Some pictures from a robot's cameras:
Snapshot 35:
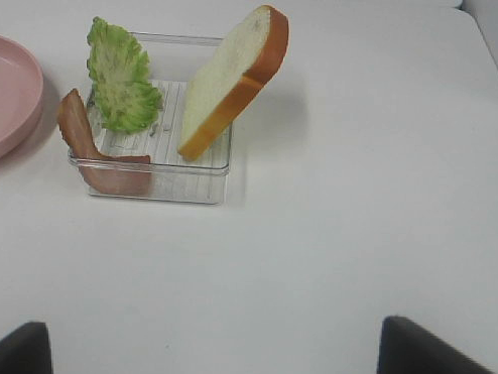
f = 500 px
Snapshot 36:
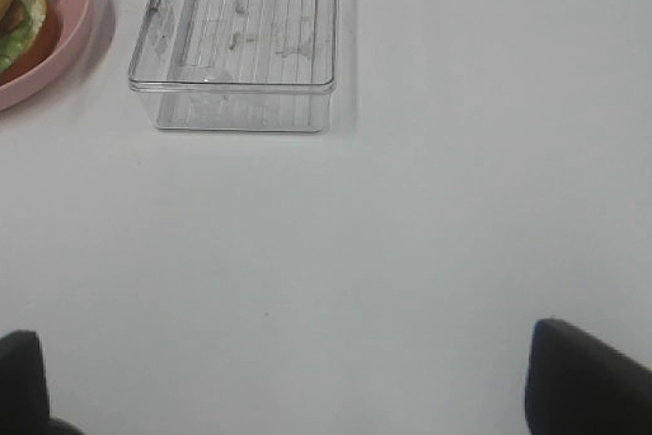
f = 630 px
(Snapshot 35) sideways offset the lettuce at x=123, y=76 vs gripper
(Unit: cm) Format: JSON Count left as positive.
{"left_cm": 8.0}

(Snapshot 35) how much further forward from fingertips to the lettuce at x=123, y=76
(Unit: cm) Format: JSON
{"value_cm": 42.3}

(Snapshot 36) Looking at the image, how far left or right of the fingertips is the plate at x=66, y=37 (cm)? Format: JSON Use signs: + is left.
{"left_cm": 15.4}

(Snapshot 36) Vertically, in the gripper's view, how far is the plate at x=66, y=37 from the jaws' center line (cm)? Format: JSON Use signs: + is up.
{"up_cm": 1.7}

